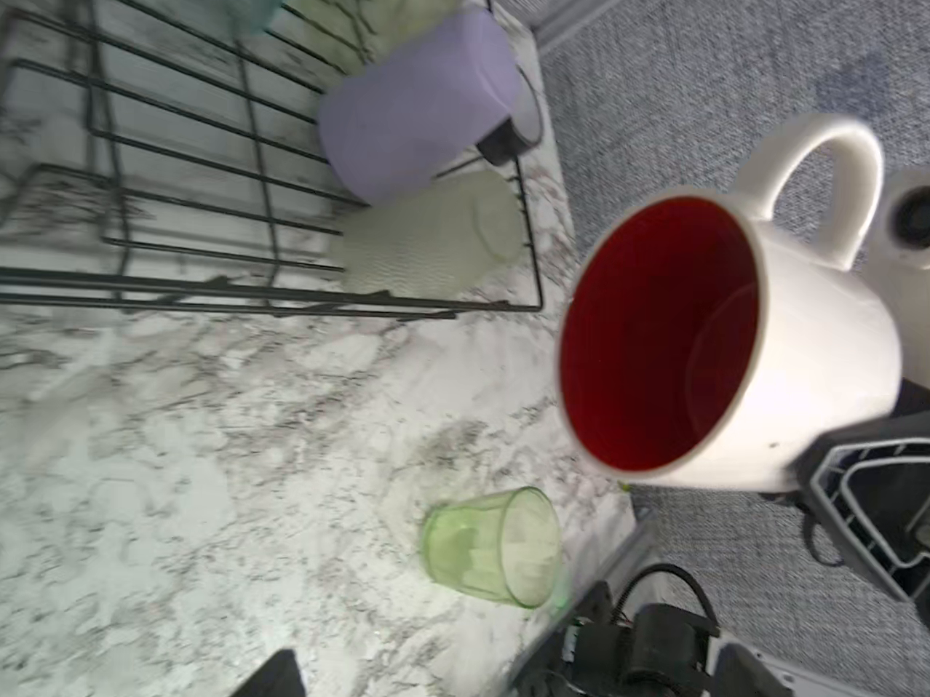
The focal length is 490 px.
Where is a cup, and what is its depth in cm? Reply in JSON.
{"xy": [490, 542], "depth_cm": 33.7}
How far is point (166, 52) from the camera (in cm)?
28.8
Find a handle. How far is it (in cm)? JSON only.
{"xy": [815, 129], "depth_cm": 13.2}
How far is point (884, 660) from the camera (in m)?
0.644
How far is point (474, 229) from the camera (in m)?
0.295
